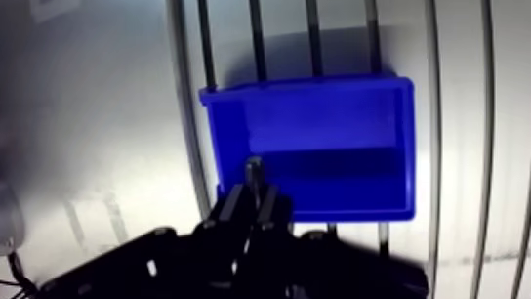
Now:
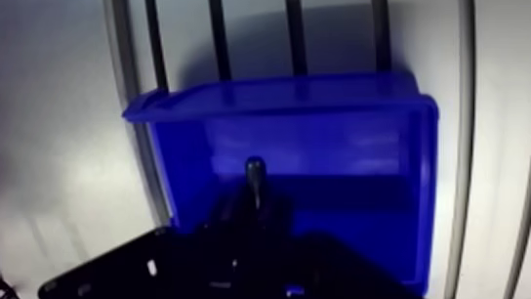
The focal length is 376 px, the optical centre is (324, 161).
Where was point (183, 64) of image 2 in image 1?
[229, 68]
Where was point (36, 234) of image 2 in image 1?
[73, 220]
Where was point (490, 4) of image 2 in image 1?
[448, 24]
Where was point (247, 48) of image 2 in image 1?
[280, 57]
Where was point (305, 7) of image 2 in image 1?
[321, 29]
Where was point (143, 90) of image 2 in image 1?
[195, 88]
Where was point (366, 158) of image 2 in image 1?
[365, 135]
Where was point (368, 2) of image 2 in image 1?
[365, 26]
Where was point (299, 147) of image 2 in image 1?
[316, 128]
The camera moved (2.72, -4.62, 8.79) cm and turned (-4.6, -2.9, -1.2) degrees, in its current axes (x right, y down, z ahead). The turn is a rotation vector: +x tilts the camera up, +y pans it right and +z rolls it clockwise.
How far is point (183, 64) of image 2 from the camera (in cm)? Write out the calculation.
Same point in image 1: (229, 68)
Lens distortion: too large to triangulate
Estimated depth ≈ 23.1 cm
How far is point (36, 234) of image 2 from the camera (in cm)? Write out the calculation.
Same point in image 1: (73, 220)
Lens distortion: too large to triangulate
Estimated depth ≈ 32.5 cm
